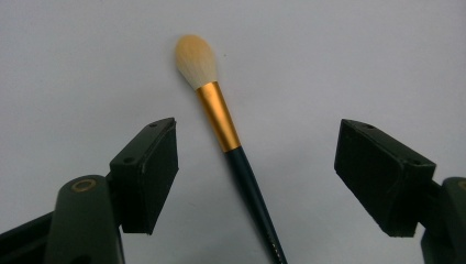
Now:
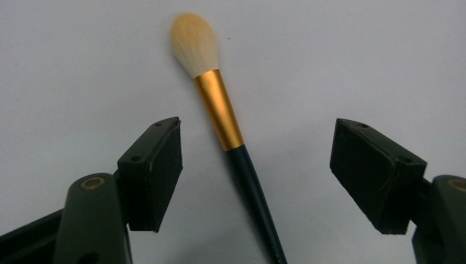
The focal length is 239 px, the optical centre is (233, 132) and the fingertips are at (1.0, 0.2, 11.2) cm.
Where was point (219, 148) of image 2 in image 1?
[219, 150]
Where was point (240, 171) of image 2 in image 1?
[238, 169]
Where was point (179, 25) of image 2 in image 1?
[183, 45]
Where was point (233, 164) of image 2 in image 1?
[232, 164]
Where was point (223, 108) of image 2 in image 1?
[222, 114]
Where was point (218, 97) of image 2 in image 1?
[217, 105]
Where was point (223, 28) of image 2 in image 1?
[220, 46]
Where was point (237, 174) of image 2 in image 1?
[236, 172]
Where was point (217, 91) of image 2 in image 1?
[216, 100]
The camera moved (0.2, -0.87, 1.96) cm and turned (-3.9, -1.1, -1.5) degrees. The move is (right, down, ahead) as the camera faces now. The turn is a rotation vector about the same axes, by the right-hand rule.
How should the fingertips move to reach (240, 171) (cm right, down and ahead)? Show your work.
Same point in image 1: (238, 169)
Lens distortion: small
Without the rotation = (238, 169) rotated by (3.9, 1.1, 1.5) degrees = (242, 153)
Shift in y = 153 − 171 = -18 px
Pixels from centre = 153 − 132 = 21 px
Depth = (focal length × move down − pixels from centre × move ahead) ÷ shift = (239 × (-0.87) − 21 × 1.96) ÷ (-18) = (-207.93 − 41.16) ÷ (-18) = -249.09 ÷ (-18) = 13.8 cm
Right of the camera = (x − centre x) × depth ÷ focal length = (240 − 233) × 13.8 ÷ 239 = 0.4 cm
Down from the camera = (y − centre y) × depth ÷ focal length = (171 − 132) × 13.8 ÷ 239 = 2.3 cm
Offset = (right, down, depth) − fingertips = (0.4, 2.3, 13.8) − (1.0, 0.2, 11.2) = (-0.6, 2.1, 2.6) cm
Is that point where the fingertips would close? no
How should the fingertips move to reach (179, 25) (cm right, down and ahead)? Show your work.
Same point in image 1: (183, 45)
Lens distortion: small
Without the rotation = (183, 45) rotated by (3.9, 1.1, 1.5) degrees = (189, 25)
Shift in x = 189 − 179 = 10 px
Pixels from centre = 189 − 233 = -44 px
Depth = (focal length × move right − pixels from centre × move ahead) ÷ shift = (239 × 0.2 − (-44) × 1.96) ÷ 10 = (47.8 − (-86.24)) ÷ 10 = 134.04 ÷ 10 = 13.4 cm
Right of the camera = (x − centre x) × depth ÷ focal length = (179 − 233) × 13.4 ÷ 239 = -3.0 cm
Down from the camera = (y − centre y) × depth ÷ focal length = (25 − 132) × 13.4 ÷ 239 = -6.0 cm
Offset = (right, down, depth) − fingertips = (-3.0, -6.0, 13.4) − (1.0, 0.2, 11.2) = (-4.0, -6.2, 2.2) cm
Is that point where the fingertips would close? no
